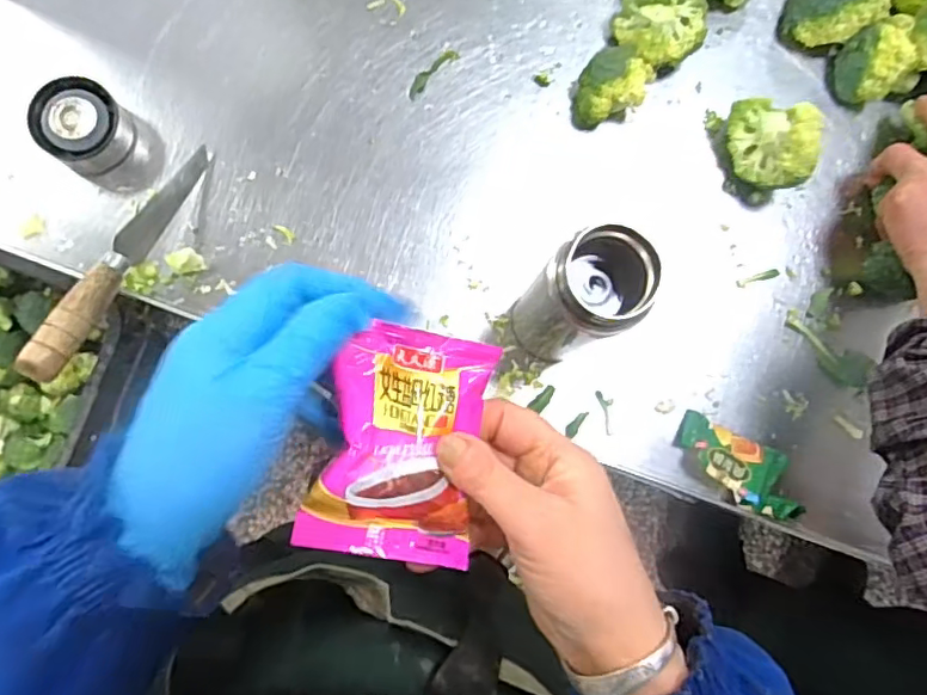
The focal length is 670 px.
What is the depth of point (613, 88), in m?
0.506
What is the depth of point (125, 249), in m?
0.457
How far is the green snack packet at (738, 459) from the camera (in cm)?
50.7
